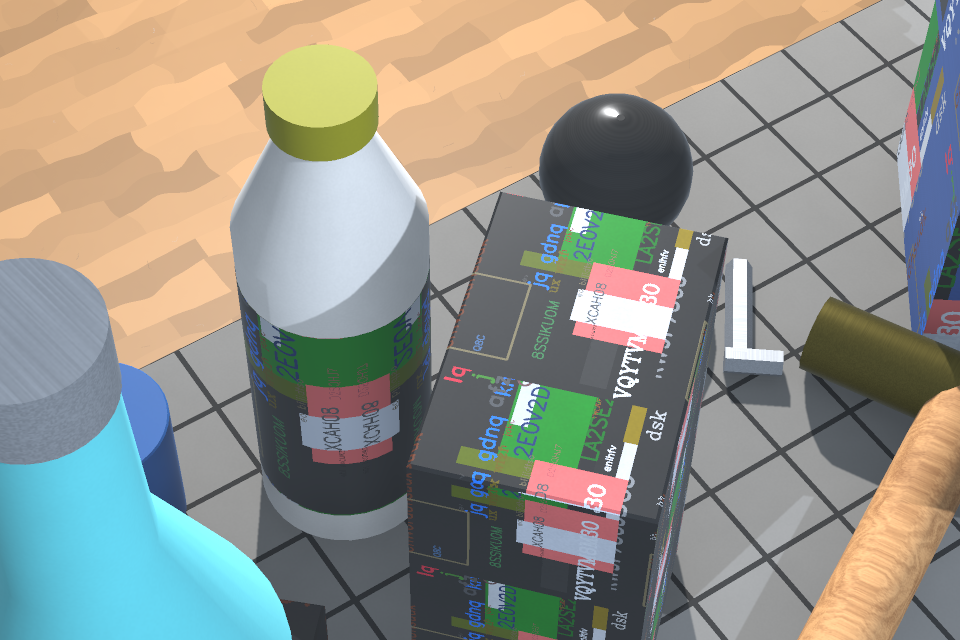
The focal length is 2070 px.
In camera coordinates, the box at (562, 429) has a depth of 49.9 cm.
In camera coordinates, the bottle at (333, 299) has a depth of 56.3 cm.
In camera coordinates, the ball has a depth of 69.7 cm.
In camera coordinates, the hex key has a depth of 70.6 cm.
